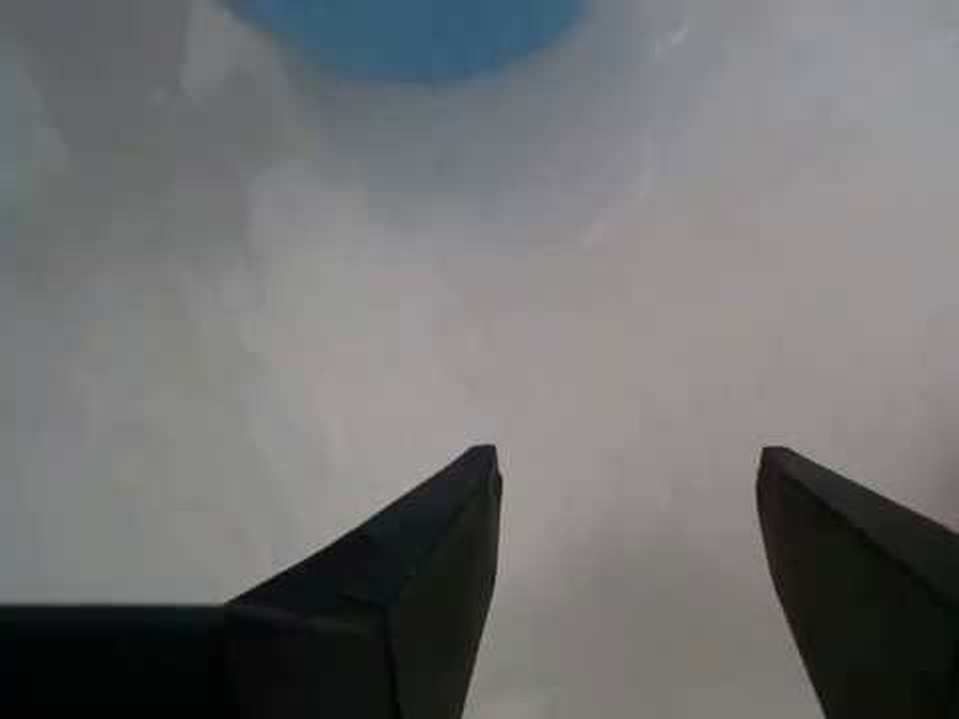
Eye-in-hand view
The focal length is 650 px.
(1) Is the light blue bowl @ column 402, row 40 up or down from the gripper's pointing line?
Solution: up
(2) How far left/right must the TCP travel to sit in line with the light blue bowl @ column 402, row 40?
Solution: left 6.2 cm
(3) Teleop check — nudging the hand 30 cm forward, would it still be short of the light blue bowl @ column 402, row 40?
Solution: nope
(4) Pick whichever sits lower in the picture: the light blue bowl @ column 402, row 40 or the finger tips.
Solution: the finger tips
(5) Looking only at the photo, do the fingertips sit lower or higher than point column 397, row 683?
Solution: higher
